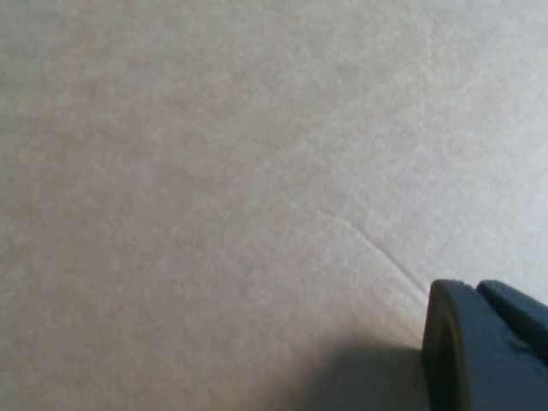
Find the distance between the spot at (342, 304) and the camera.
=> about 15.2 cm
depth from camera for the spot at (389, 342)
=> about 14.7 cm
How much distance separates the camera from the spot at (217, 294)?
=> about 14.7 cm
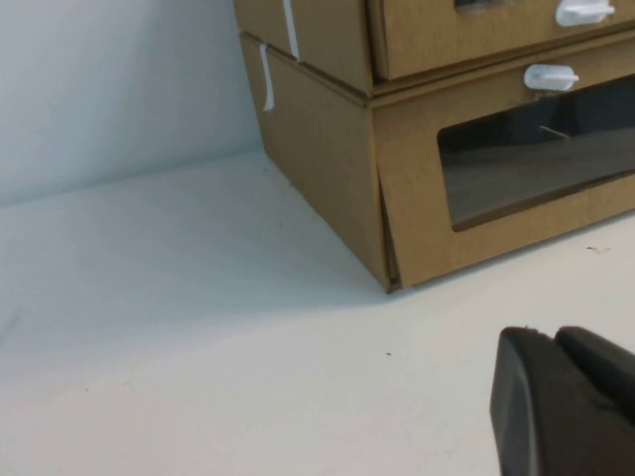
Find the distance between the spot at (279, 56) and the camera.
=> about 52.7 cm
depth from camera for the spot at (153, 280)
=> about 51.8 cm
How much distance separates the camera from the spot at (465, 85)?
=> about 38.0 cm
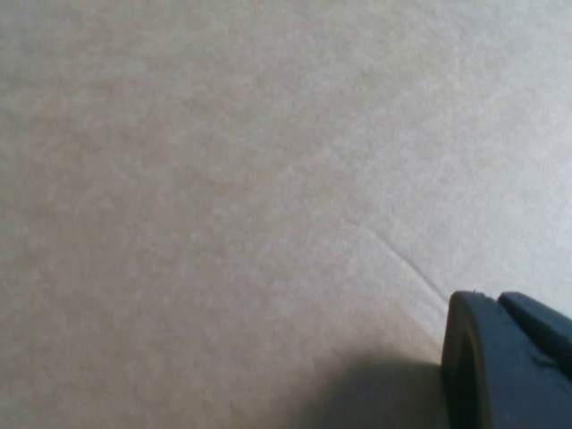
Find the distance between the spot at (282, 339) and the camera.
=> about 12.4 cm
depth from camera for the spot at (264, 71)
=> about 15.4 cm
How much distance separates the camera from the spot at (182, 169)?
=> about 13.6 cm
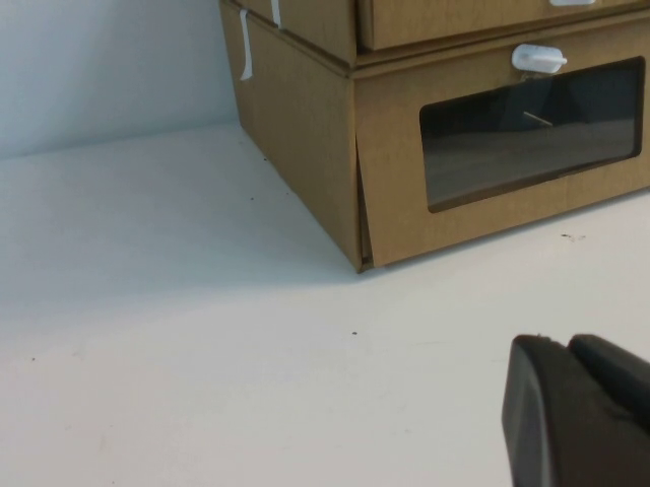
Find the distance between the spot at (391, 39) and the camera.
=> about 34.0 cm
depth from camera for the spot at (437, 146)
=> about 40.9 cm
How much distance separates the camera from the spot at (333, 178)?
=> about 43.1 cm
